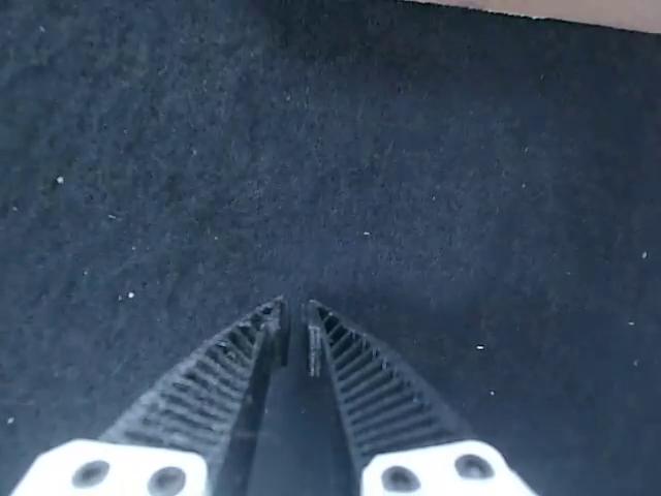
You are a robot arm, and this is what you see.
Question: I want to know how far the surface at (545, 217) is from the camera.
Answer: around 15.8 cm

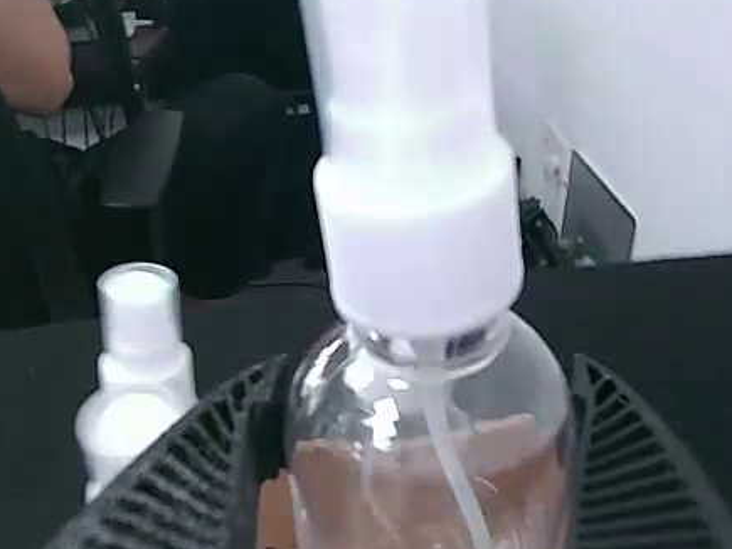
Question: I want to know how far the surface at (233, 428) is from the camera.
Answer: around 11.4 cm

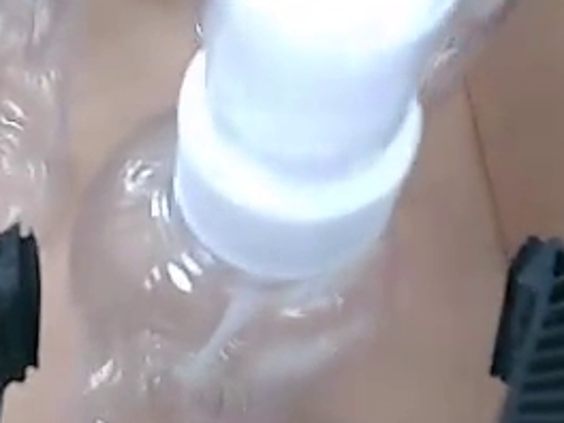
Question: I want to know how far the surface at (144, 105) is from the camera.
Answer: around 22.6 cm

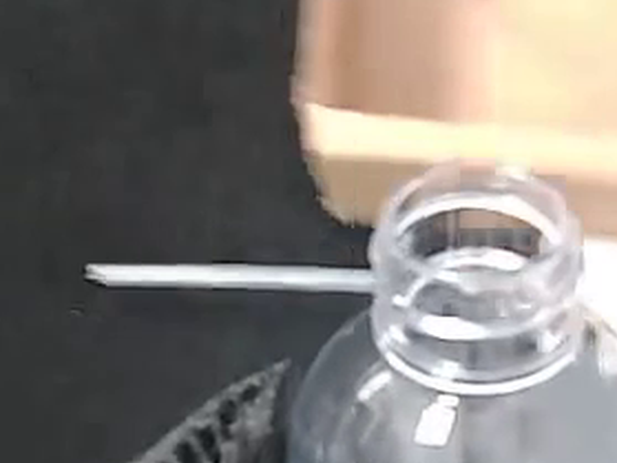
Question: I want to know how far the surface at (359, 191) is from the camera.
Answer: around 17.8 cm

